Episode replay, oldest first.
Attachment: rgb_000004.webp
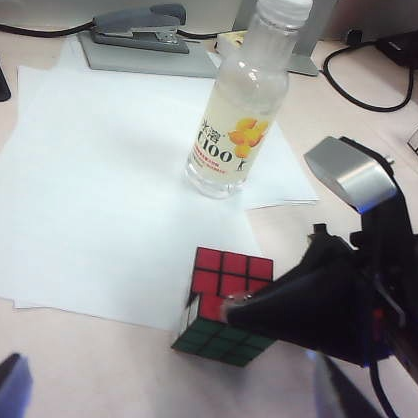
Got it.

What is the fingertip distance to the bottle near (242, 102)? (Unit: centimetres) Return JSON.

{"result_cm": 30}

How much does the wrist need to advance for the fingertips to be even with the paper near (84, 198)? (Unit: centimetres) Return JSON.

{"result_cm": 28}

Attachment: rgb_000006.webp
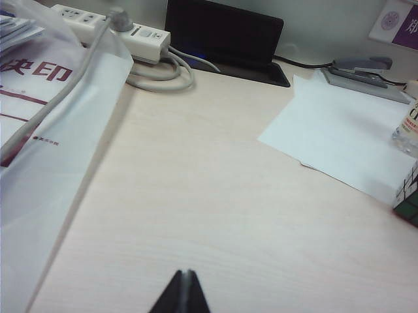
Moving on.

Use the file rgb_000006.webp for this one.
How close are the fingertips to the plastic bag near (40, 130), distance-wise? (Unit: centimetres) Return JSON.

{"result_cm": 24}

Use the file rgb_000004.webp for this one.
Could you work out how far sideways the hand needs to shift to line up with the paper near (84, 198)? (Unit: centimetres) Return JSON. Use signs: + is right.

{"right_cm": -11}

